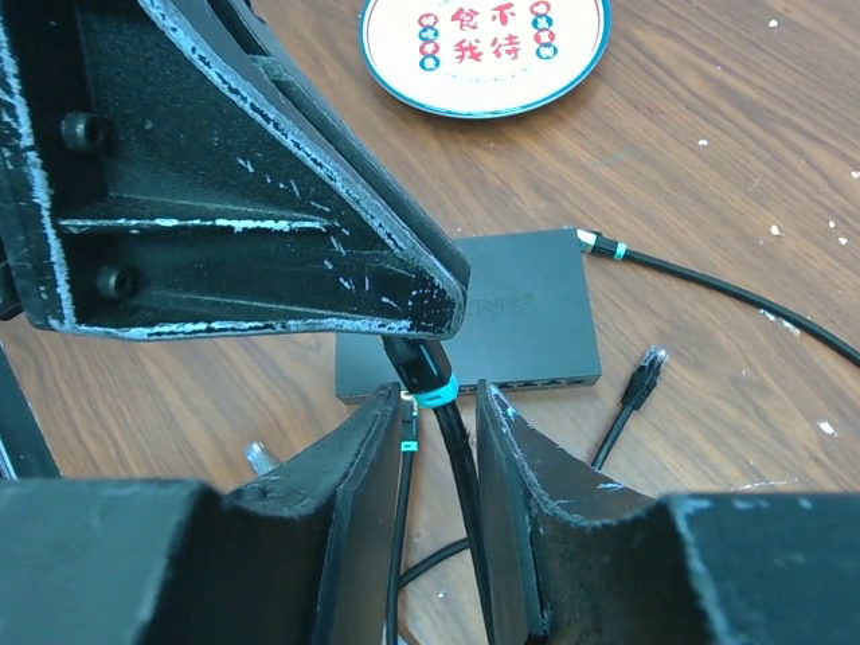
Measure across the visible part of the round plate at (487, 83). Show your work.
Physical size ≈ 18.0 cm
Opposite edges: (366, 59), (599, 59)
Size in pixels = 599 − 366 = 233 px
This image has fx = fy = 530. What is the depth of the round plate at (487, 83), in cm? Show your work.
Depth = focal length × physical size / size in pixels = 530 × 18.0 / 233 = 40.9 cm
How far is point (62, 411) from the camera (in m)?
0.357
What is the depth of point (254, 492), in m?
0.076
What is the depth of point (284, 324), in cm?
11.0
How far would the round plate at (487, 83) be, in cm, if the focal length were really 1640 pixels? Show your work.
Depth = focal length × physical size / size in pixels = 1640 × 18.0 / 233 = 126.7 cm
